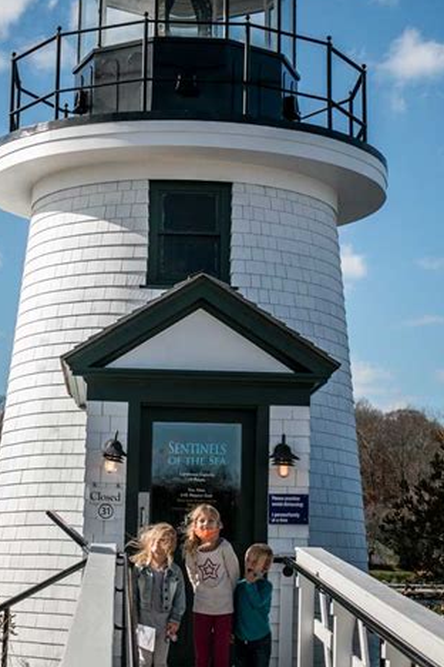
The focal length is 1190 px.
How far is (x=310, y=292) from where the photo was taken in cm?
1463

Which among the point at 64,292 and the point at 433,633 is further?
the point at 64,292

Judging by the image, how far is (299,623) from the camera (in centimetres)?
876

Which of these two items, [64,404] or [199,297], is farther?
[64,404]

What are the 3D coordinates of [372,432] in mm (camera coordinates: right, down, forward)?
(9538, 6274, 76078)

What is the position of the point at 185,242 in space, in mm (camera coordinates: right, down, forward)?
(-430, -1070, 14024)

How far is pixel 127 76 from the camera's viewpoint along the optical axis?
14.2 metres

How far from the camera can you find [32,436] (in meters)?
14.1

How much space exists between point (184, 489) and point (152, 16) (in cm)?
659

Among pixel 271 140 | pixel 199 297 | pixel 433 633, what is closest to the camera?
pixel 433 633

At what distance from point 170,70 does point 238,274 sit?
2.56m

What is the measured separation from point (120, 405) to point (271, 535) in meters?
1.82

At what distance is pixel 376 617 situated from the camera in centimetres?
638

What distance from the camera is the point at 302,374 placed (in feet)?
35.8

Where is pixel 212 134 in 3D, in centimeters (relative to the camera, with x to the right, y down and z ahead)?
(-10, -225, 1338)

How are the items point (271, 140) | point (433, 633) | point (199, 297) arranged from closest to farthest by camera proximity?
1. point (433, 633)
2. point (199, 297)
3. point (271, 140)

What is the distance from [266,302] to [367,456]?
5832 centimetres

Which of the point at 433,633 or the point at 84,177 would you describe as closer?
the point at 433,633

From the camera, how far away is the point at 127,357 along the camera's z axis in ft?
36.1

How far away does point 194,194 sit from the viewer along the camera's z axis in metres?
14.1

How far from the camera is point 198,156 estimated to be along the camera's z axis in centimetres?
1376

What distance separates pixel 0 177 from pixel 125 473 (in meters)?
5.51

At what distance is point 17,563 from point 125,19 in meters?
6.83
